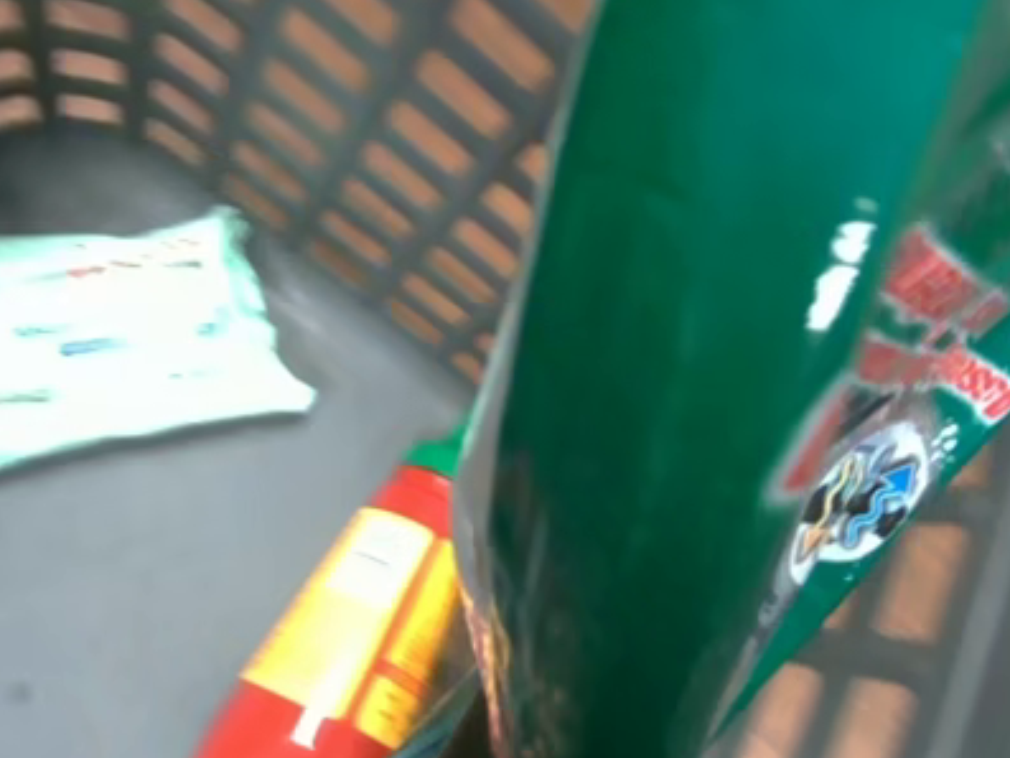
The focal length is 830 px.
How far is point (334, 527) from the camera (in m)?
0.316
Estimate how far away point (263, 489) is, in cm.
30.6
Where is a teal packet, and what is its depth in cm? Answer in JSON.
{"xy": [54, 344], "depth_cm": 25.5}
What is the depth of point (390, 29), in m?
0.204
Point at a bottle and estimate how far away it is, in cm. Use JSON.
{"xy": [332, 698], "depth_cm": 26.1}
